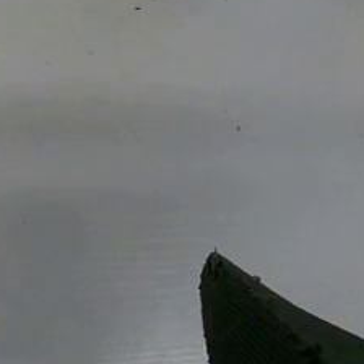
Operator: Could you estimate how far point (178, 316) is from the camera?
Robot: About 11.7 inches
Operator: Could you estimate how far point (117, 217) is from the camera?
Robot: About 11.1 inches
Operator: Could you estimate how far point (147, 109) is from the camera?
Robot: About 11.2 inches
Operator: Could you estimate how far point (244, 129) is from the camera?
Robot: About 12.1 inches
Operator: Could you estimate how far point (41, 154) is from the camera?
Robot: About 10.5 inches
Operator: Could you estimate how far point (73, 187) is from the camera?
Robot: About 10.7 inches
